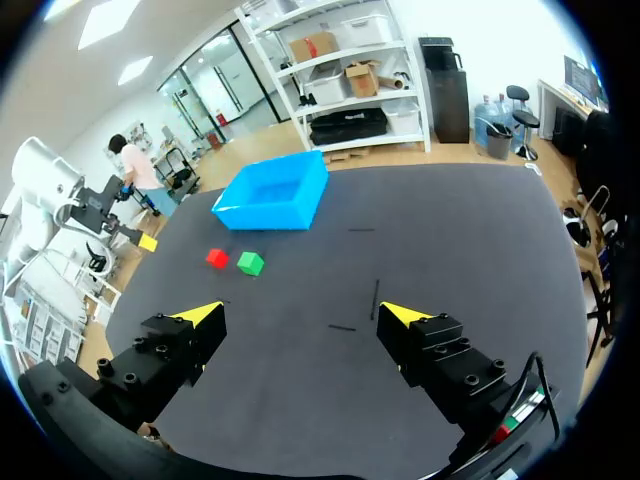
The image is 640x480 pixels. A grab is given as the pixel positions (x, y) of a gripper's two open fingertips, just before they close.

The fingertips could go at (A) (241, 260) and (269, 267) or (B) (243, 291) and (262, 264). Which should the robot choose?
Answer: A

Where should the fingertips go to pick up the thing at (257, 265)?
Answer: [[250, 277], [262, 257]]

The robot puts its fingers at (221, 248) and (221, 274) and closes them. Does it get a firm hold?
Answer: Yes

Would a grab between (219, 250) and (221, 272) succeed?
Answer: Yes

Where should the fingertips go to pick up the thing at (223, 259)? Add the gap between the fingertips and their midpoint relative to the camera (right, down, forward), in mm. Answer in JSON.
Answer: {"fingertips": [[207, 274], [233, 248]], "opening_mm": 81, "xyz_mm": [-185, 60, 417]}

